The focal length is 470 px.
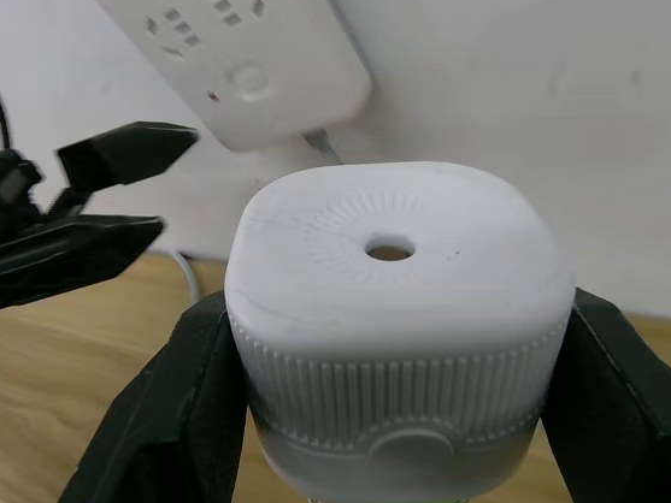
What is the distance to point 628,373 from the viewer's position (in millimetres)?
63

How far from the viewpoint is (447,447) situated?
71mm

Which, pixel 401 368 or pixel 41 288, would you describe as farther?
pixel 41 288

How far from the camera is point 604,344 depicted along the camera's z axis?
0.223 feet

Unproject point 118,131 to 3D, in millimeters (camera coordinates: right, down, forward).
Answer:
(-105, -58, 230)

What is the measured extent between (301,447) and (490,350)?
33mm

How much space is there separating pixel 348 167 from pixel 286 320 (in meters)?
0.05

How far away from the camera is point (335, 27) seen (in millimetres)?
184

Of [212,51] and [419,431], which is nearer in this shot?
[419,431]

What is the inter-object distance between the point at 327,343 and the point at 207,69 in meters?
0.18

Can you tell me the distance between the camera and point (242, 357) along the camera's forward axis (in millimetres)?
75

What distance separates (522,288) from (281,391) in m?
0.04

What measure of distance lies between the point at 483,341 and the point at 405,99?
0.19m

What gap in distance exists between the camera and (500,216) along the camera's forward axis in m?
0.08

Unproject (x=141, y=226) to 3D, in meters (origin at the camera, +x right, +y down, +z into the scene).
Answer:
(-0.079, -0.010, 0.195)

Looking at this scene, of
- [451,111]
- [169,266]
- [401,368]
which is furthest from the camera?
[169,266]

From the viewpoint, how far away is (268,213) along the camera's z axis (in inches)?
3.46

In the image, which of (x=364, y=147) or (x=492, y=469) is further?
(x=364, y=147)

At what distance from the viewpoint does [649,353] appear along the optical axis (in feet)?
0.22

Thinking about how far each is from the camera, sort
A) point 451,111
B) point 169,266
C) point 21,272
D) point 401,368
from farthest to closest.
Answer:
point 169,266, point 451,111, point 21,272, point 401,368

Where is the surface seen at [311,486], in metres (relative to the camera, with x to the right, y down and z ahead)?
(-0.004, 0.039, 0.079)

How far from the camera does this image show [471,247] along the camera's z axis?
0.249ft

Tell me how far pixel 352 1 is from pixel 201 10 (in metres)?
0.06
